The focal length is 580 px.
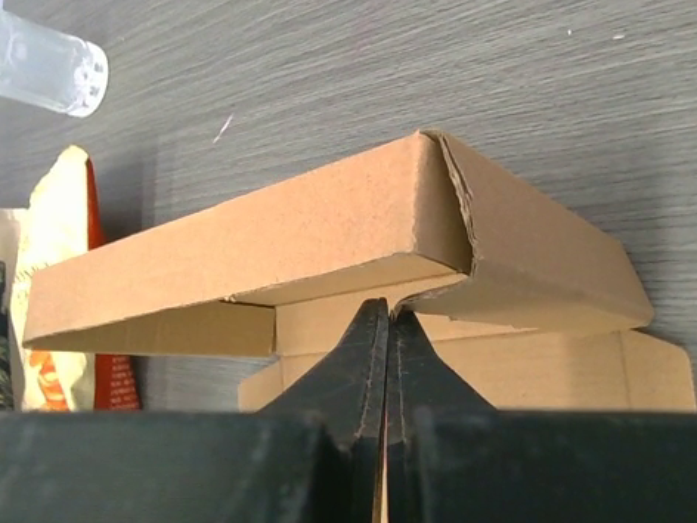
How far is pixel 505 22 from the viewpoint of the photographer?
257 millimetres

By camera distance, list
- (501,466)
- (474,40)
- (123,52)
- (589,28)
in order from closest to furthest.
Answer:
1. (501,466)
2. (589,28)
3. (474,40)
4. (123,52)

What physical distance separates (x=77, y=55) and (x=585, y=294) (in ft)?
1.549

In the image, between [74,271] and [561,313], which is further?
[74,271]

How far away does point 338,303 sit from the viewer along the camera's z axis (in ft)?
1.021

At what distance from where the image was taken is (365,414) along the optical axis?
0.081 metres

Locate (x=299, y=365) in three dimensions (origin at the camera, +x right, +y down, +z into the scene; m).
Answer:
(-0.027, 0.058, 0.326)

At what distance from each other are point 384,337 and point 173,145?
0.352m

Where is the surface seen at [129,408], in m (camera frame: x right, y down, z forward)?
(-0.152, 0.102, 0.418)

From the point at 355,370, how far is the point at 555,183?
0.169 metres

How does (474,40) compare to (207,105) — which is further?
(207,105)

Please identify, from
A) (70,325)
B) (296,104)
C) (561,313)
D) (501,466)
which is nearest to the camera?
(501,466)

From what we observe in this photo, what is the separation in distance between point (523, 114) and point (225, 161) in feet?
0.691

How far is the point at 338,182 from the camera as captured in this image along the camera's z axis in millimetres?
132

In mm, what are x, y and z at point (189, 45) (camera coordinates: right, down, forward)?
(-115, -157, 427)

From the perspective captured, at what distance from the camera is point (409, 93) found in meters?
0.291

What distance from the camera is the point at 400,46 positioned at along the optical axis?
297 mm

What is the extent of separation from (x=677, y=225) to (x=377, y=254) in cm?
14.5

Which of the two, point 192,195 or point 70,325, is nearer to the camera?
point 70,325

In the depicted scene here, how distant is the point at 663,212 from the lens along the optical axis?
0.680ft

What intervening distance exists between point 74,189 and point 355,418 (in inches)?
15.15

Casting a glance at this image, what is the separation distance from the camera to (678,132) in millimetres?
206

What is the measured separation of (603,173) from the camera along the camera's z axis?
22.3 centimetres
